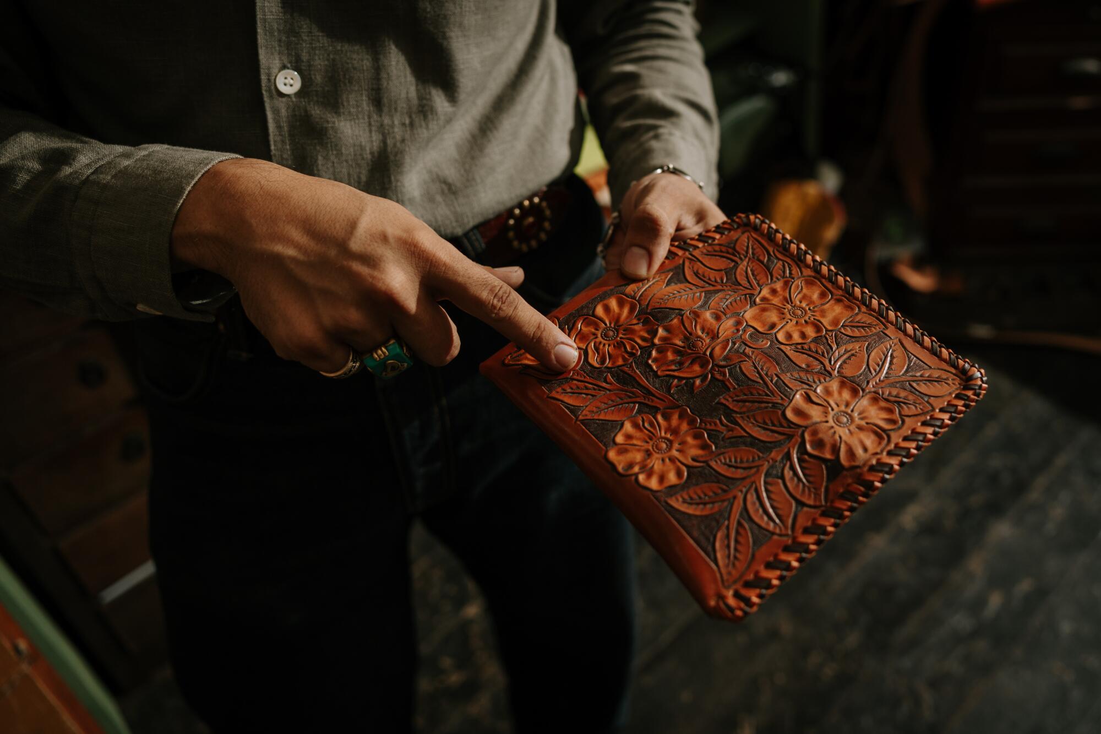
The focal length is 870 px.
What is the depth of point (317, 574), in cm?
43.3
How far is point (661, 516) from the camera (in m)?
0.341
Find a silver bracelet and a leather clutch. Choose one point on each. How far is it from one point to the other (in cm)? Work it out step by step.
Silver bracelet: pixel (616, 214), depth ~ 42.5 cm
Leather clutch: pixel (741, 404), depth ~ 36.1 cm
Offset across the image ~ 10.2 cm
Depth offset = 42.5 - 36.1 = 6.4 cm
Total distance = sqrt(offset across the image**2 + depth offset**2) = sqrt(10.2**2 + 6.4**2) = 12.0 cm
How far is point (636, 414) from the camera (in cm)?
36.5
